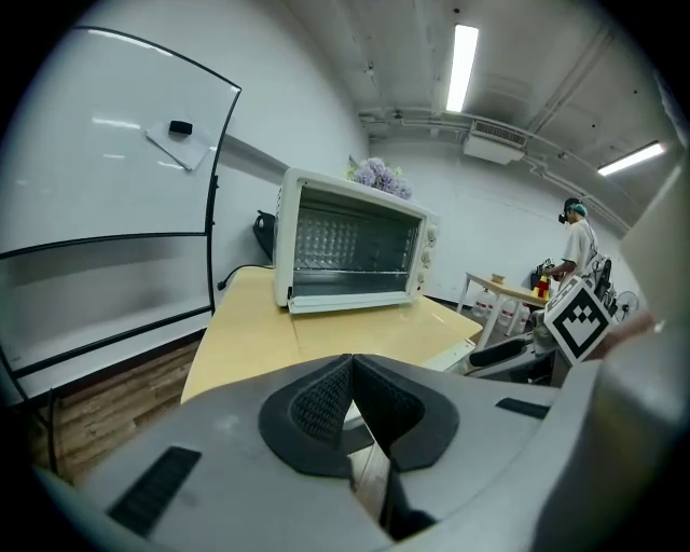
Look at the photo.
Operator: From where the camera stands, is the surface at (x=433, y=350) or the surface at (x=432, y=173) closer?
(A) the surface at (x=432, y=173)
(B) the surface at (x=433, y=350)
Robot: B
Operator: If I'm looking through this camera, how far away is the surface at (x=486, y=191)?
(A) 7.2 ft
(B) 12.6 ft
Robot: A
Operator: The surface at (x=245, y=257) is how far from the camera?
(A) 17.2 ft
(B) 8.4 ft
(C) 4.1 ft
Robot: C
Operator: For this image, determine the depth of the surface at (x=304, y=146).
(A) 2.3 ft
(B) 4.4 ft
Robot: B
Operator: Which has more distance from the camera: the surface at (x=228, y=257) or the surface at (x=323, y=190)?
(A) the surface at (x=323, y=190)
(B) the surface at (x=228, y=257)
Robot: B
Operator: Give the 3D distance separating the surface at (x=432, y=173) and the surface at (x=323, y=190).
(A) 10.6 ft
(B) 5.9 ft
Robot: A
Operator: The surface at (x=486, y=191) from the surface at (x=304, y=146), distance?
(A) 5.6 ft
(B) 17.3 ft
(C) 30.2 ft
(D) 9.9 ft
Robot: D
